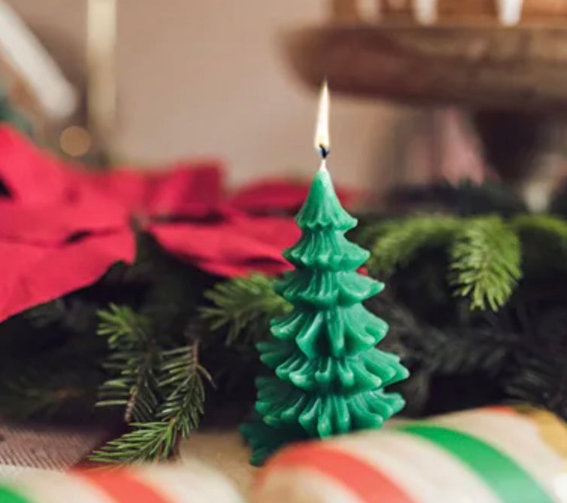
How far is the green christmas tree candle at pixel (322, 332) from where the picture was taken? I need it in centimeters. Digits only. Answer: 49
